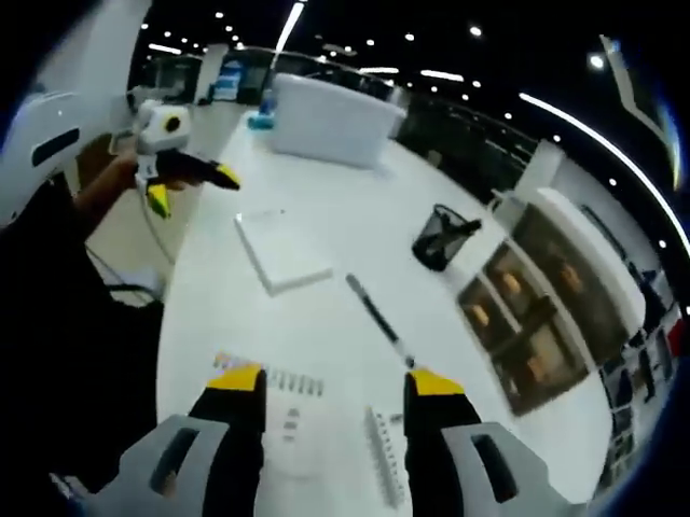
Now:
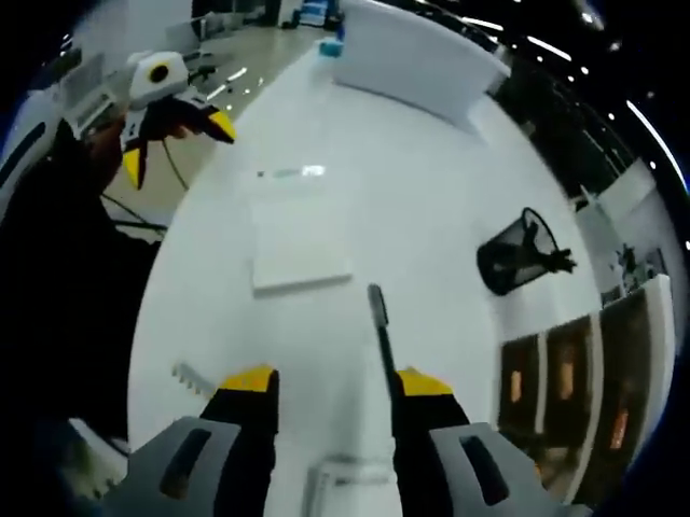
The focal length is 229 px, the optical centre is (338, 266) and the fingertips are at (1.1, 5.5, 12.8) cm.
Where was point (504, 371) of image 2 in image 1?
[467, 311]
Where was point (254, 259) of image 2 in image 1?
[263, 264]
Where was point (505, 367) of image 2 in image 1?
[466, 308]
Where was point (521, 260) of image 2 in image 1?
[445, 239]
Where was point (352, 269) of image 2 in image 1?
[332, 264]
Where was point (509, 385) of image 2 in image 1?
[475, 315]
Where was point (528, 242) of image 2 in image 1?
[446, 228]
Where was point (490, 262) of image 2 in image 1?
[423, 250]
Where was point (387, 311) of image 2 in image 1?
[366, 288]
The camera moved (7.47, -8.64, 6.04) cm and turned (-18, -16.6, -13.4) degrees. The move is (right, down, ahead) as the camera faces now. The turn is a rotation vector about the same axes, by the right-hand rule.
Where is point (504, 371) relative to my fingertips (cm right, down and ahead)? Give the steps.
Same point in image 1: (467, 311)
Lens distortion: too large to triangulate
Depth ≈ 19.7 cm
Right of the camera ≈ 19.7 cm
Down from the camera ≈ 12.5 cm
From the fingertips = (right, down, depth) − fingertips = (19.7, 12.5, 19.7) − (1.1, 5.5, 12.8) = (18.6, 7.0, 6.9) cm
Between the fingers? no
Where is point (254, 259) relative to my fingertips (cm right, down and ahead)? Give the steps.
Same point in image 1: (263, 264)
Lens distortion: small
With the camera's turn undone = (263, 264) rotated by (18, 16.6, 13.4) degrees = (340, 181)
Parallax in x = 340 − 254 = 86 px
Pixels from centre = 340 − 338 = 2 px
Depth = (focal length × move right − pixels from centre × move ahead) ÷ parallax = (229 × 7.47 − 2 × 6.04) ÷ 86 = (1710.63 − 12.08) ÷ 86 = 1698.55 ÷ 86 = 19.8 cm
Right of the camera ≈ -7.6 cm
Down from the camera ≈ -0.6 cm
From the fingertips = (right, down, depth) − fingertips = (-7.6, -0.6, 19.8) − (1.1, 5.5, 12.8) = (-8.7, -6.1, 7.0) cm
Between the fingers? no
